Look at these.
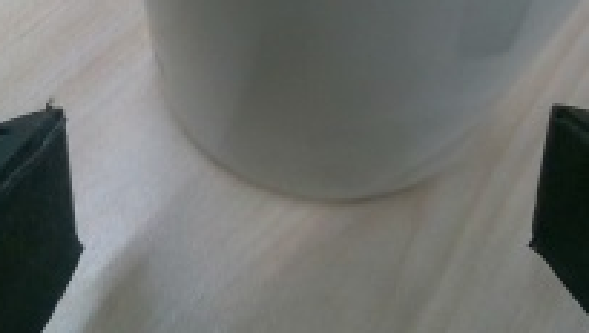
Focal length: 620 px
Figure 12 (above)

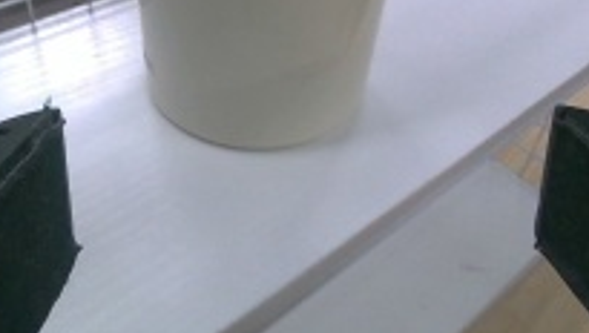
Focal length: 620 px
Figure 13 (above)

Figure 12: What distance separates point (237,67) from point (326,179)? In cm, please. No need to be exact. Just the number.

3

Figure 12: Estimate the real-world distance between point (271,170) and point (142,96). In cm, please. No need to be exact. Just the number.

4

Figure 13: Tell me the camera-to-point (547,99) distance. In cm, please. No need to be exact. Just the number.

24

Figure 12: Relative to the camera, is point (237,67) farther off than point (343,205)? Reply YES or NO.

NO

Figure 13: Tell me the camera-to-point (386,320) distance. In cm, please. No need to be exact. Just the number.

39

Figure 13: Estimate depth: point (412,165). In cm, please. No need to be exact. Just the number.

20

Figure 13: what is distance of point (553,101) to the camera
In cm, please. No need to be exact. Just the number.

25

